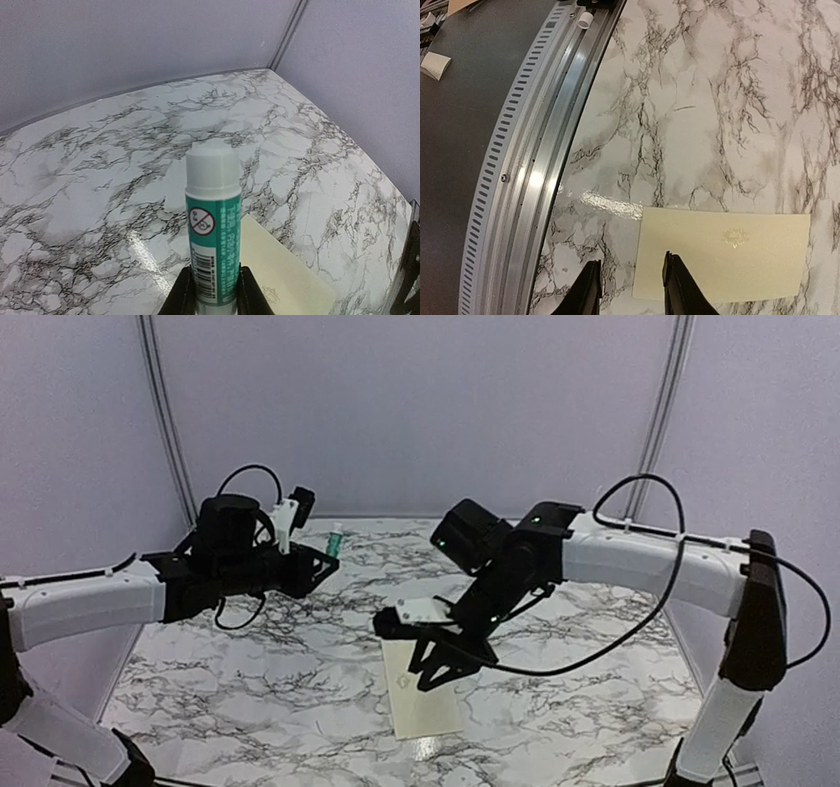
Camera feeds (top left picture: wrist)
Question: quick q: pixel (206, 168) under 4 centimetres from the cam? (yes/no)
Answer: No.

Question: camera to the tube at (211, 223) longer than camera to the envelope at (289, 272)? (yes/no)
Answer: No.

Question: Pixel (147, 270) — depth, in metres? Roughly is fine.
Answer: Roughly 0.26 metres.

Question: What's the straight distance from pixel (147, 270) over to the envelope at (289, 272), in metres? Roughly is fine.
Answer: Roughly 0.21 metres.

